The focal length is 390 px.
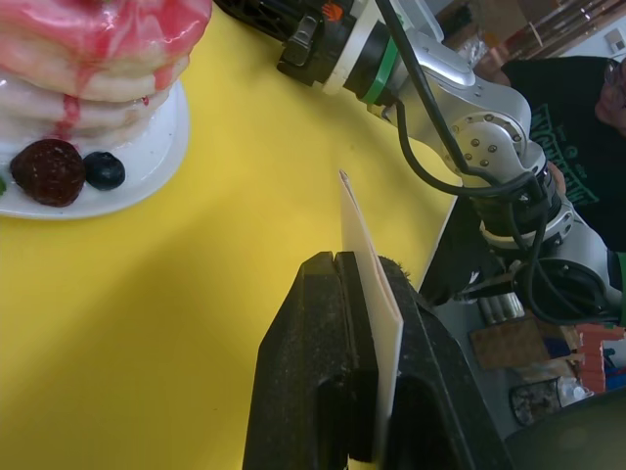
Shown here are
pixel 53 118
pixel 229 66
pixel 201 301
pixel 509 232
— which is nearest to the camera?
pixel 53 118

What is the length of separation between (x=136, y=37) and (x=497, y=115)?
0.690ft

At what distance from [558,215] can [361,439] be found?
28.2 cm

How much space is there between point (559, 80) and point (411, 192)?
85.1 cm

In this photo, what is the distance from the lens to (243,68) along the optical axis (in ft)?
0.74

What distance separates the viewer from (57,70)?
95 mm

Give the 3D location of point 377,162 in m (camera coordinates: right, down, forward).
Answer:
(0.048, -0.056, 0.297)

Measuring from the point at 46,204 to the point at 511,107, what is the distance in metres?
0.25

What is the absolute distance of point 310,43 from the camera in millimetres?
234

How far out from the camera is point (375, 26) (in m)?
0.23

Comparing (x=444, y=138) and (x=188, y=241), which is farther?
(x=444, y=138)

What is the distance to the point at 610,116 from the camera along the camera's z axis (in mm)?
838

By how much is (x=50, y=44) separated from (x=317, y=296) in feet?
0.28

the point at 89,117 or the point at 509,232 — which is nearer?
the point at 89,117

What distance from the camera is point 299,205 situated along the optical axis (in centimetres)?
21.4

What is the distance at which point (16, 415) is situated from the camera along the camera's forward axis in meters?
0.10

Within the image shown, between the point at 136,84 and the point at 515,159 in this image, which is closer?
the point at 136,84

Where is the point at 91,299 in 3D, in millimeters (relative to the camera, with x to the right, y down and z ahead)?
(-70, 20, 122)

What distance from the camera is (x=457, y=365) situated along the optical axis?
0.203 feet

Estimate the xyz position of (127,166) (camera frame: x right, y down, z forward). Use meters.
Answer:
(-0.063, -0.023, 0.130)

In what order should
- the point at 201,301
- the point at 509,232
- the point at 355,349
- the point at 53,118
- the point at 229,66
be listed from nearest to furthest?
1. the point at 355,349
2. the point at 53,118
3. the point at 201,301
4. the point at 229,66
5. the point at 509,232

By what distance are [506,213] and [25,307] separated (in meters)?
0.27

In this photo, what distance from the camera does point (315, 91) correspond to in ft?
0.90
